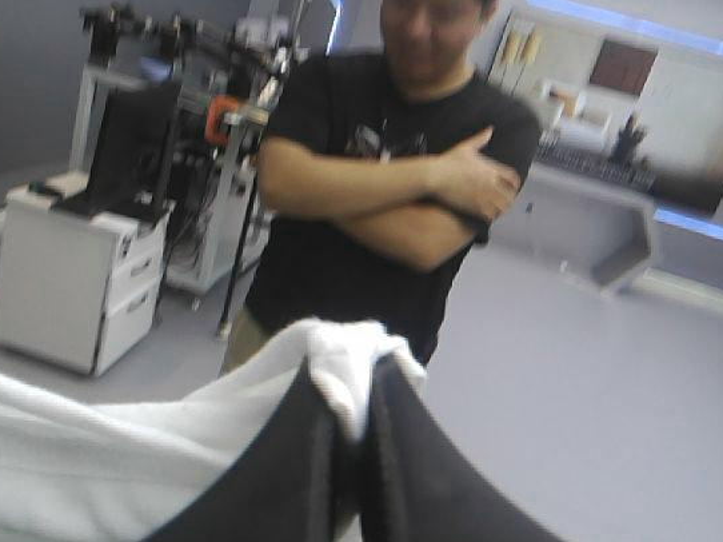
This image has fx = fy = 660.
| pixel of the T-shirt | (52,457) |
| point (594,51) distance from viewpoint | 449 centimeters |
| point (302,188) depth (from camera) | 91 centimeters |
